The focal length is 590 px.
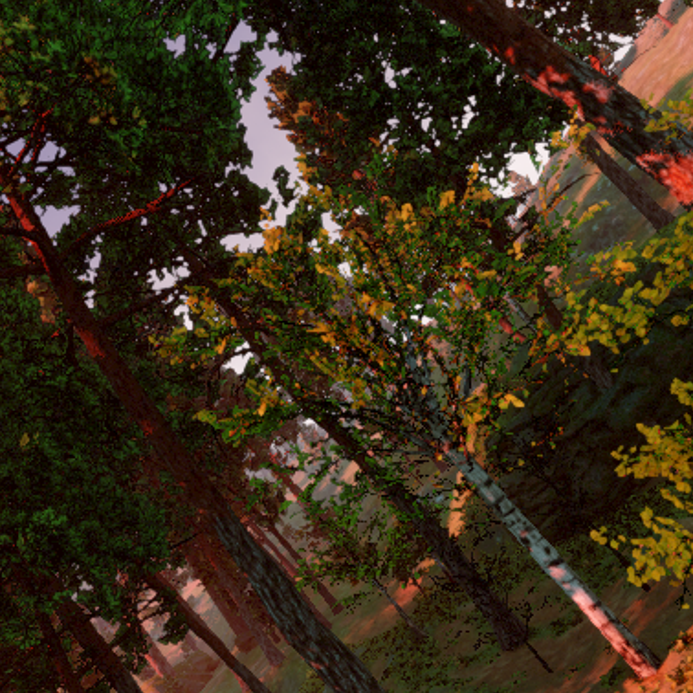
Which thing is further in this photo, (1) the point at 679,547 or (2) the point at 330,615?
(2) the point at 330,615

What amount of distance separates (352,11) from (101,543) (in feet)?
73.3

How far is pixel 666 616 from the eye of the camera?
1787 cm

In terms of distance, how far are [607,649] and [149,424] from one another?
15873mm

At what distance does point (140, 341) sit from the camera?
29041 mm

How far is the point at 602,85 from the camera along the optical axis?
1769cm

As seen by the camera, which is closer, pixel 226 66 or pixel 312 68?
pixel 226 66

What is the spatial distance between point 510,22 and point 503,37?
1.22 feet

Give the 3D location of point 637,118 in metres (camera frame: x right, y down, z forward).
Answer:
(7.47, -5.82, 17.49)

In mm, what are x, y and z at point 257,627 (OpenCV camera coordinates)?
(-6293, 19732, 38324)

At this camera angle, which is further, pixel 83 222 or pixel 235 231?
pixel 235 231

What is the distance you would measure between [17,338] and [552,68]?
1782 centimetres

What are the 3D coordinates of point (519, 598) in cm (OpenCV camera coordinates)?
(748, 1126, 2580)

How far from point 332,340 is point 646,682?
40.3 ft

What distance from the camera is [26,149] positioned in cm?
1697

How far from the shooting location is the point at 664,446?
7.64m

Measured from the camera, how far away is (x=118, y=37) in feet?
60.9

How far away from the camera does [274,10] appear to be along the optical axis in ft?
82.8

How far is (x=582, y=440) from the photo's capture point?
29187 millimetres

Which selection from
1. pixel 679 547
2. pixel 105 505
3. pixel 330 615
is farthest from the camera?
pixel 330 615

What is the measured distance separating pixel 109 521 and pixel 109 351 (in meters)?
5.76

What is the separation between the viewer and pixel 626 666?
16.9 m

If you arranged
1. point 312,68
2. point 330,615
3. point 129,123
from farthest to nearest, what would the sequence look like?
point 330,615, point 312,68, point 129,123
